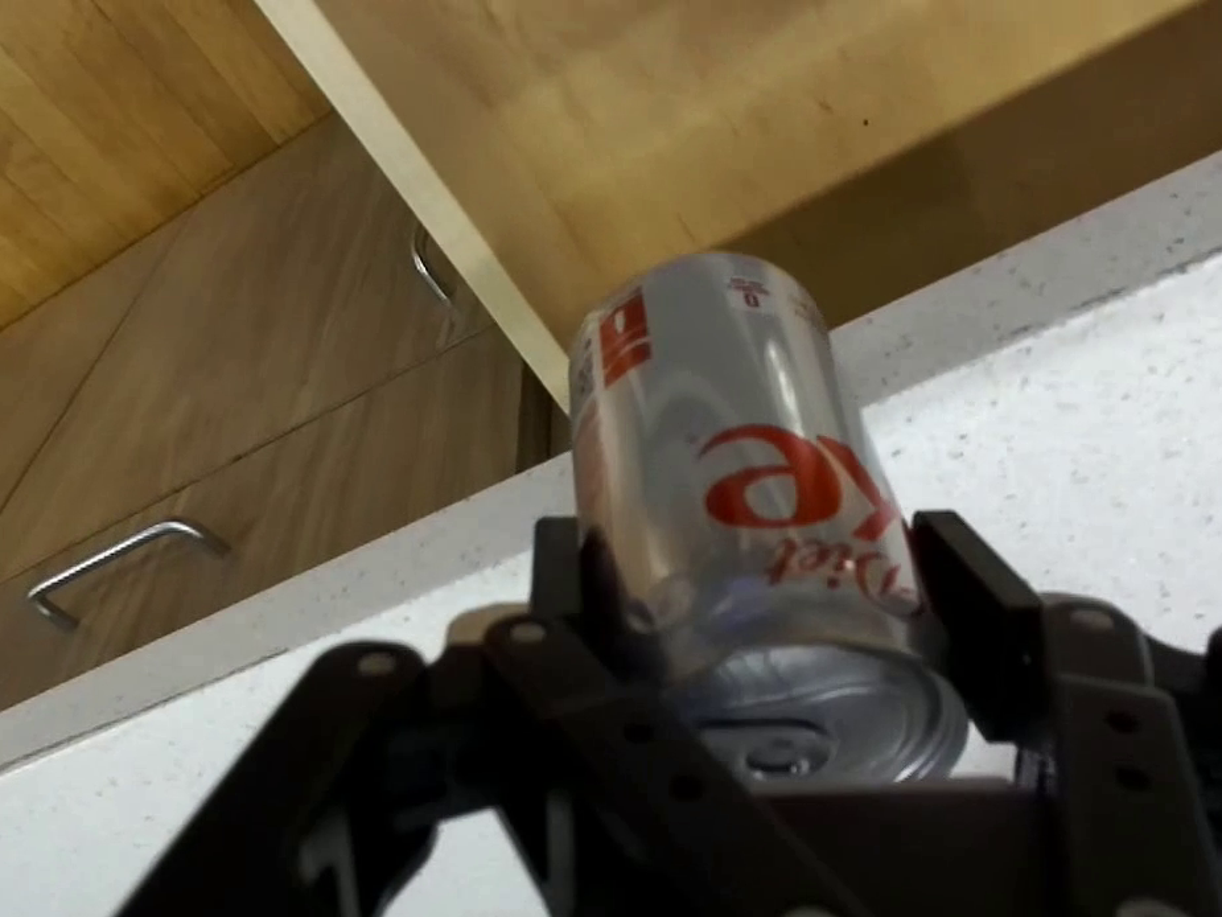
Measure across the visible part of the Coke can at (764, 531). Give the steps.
Actual size: about 4.5 cm
Edge pixels: (619, 581), (889, 489)
Apparent size = sqrt((889 - 619)^2 + (581 - 489)^2) = 285 px
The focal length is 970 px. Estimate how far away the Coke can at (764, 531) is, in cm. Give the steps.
Distance = focal length * actual size / apparent size = 970 * 4.5 / 285 = 15.3 cm
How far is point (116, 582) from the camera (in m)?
0.486
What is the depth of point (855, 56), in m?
0.329
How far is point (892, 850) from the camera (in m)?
0.090
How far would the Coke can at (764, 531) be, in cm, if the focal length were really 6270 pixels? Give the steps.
Distance = focal length * actual size / apparent size = 6270 * 4.5 / 285 = 99.0 cm
